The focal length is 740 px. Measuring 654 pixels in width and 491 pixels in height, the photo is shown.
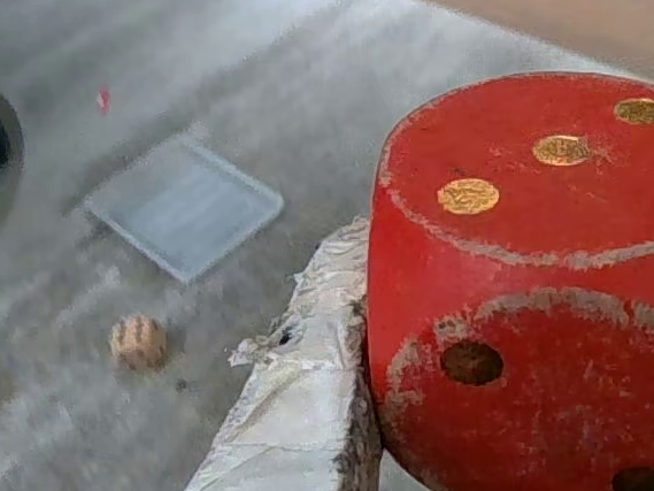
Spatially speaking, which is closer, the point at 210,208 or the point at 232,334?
the point at 232,334

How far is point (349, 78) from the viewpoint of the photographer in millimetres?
1324

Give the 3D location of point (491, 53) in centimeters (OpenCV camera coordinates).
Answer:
(28.7, -33.6, 128.3)

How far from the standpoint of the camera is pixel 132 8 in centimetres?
167.1

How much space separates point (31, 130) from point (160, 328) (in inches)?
24.07

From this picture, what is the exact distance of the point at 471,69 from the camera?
1261mm

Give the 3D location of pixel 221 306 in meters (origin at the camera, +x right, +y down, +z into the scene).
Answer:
(-0.135, 0.083, 1.028)

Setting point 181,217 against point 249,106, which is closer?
point 181,217

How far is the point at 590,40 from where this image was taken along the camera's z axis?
125.1 cm

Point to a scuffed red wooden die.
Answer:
(567, 291)

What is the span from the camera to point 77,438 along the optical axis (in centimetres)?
94.3

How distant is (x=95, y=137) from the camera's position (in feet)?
4.494

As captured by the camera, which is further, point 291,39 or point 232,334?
point 291,39

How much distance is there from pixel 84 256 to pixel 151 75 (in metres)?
0.448

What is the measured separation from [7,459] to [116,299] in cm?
24.2

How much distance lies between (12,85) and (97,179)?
39.7 centimetres

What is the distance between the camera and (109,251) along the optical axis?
3.801 ft

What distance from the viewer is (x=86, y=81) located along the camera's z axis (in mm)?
1504
